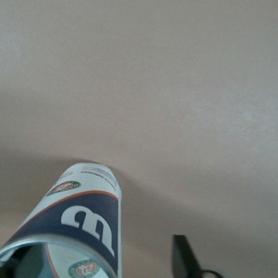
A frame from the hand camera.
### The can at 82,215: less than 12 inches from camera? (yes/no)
yes

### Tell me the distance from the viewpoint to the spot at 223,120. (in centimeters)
Its depth is about 33.4 centimeters.

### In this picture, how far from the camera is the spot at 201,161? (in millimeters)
The spot at 201,161 sits about 337 millimeters away.

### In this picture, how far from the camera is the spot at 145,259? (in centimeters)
About 34.4 centimeters.

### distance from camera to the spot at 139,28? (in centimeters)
I'd estimate 31.3 centimeters.

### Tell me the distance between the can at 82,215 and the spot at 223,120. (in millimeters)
It's about 238 millimeters.

